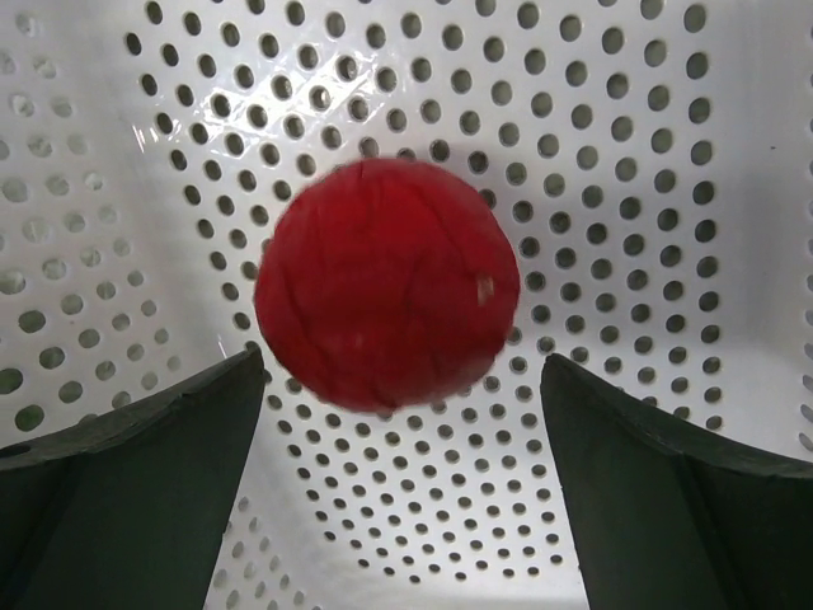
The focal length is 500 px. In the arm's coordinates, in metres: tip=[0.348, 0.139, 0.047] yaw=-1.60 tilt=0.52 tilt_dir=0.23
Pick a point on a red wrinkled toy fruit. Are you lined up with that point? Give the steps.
Red wrinkled toy fruit: pixel (388, 292)
Where the gripper would land: (413, 324)
Offset right in the image ~ 0.001 m
Offset up in the image ~ 0.030 m
Image right, in the arm's axes = (cos(yaw), sin(yaw)) = (cos(-1.60), sin(-1.60)) = (-0.029, -1.000)
Image up, in the arm's axes = (-sin(yaw), cos(yaw)) = (1.000, -0.029)
Move = offset right * image right + offset up * image up = 0.001 * (-0.029, -1.000) + 0.030 * (1.000, -0.029) = (0.030, -0.002) m
Target = tip + move = (0.348, 0.139) + (0.030, -0.002) = (0.378, 0.137) m
Distance to move = sqrt(0.030**2 + (-0.002)**2) = 0.030 m
Lined up (within 0.02 m)? 0.030 >= 0.02, so no
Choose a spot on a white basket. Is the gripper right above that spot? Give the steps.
White basket: pixel (639, 127)
Where the gripper would land: (413, 324)
Offset right in the image ~ 0.066 m
Offset up in the image ~ 0.067 m
Image right, in the arm's axes = (cos(yaw), sin(yaw)) = (cos(-1.60), sin(-1.60)) = (-0.029, -1.000)
Image up, in the arm's axes = (-sin(yaw), cos(yaw)) = (1.000, -0.029)
Move = offset right * image right + offset up * image up = 0.066 * (-0.029, -1.000) + 0.067 * (1.000, -0.029) = (0.065, -0.068) m
Target = tip + move = (0.348, 0.139) + (0.065, -0.068) = (0.413, 0.071) m
Distance to move = sqrt(0.065**2 + (-0.068)**2) = 0.094 m
Lined up (within 0.02 m)? 0.094 >= 0.02, so no
